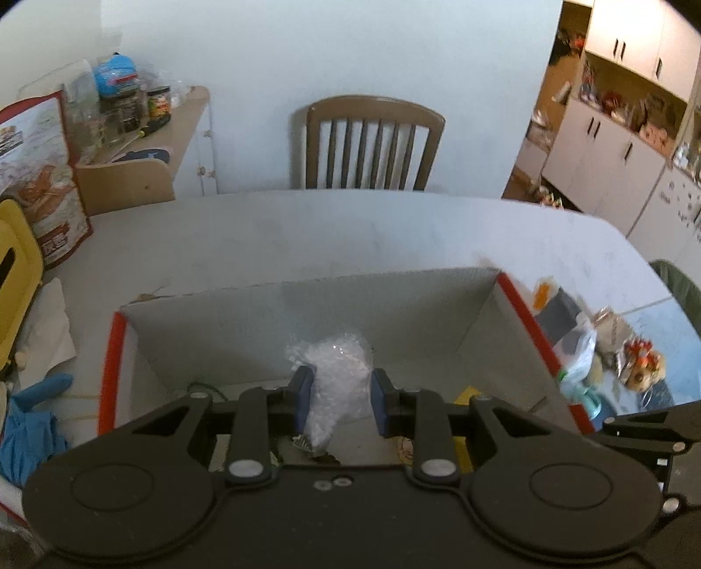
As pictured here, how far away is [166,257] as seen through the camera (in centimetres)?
28.8

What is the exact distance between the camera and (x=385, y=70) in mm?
781

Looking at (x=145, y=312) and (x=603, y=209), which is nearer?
(x=145, y=312)

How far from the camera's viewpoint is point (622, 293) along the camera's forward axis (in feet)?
1.377

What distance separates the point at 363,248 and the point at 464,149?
90.5 cm

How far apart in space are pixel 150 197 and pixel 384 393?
434 mm

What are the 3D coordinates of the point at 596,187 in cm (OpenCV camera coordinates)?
(155.9, -71.2, 156.2)

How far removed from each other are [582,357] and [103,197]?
612 mm

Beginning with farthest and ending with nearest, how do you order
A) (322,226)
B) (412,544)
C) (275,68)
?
(275,68) > (322,226) > (412,544)

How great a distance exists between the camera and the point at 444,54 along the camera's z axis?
765mm

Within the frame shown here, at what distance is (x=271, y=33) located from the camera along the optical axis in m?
0.632

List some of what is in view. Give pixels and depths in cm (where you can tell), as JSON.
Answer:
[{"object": "clear plastic bag", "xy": [335, 371]}, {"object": "counter", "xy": [307, 232], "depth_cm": 38.7}]

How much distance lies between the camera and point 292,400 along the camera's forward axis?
0.102 metres

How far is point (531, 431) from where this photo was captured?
7.4 centimetres

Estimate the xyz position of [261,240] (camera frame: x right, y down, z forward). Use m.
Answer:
(-0.099, -0.064, 0.349)

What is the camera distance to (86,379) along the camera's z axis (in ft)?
0.681

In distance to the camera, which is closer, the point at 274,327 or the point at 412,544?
the point at 412,544

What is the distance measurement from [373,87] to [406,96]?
0.114m
